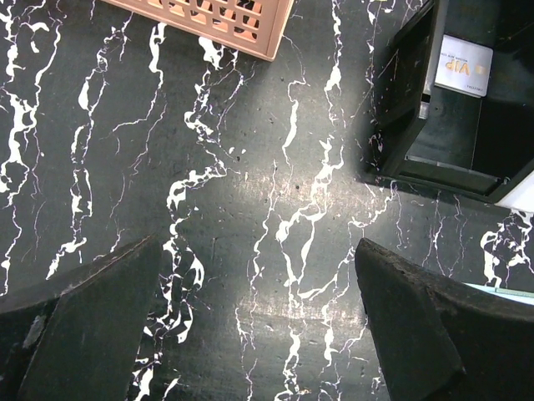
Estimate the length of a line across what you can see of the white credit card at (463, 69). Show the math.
Real size ≈ 5.4 cm
Endpoints: (459, 92), (469, 42)
Size in the image = √((469 − 459)² + (92 − 42)²) = 51 px
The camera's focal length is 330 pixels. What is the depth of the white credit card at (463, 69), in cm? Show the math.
Distance = focal length × real size / size in the image = 330 × 5.4 / 51 = 34.9 cm
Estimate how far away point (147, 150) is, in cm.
30.7
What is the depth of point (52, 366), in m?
0.07
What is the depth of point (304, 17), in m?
0.33
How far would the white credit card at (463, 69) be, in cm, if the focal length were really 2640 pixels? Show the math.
Distance = focal length × real size / size in the image = 2640 × 5.4 / 51 = 279.5 cm
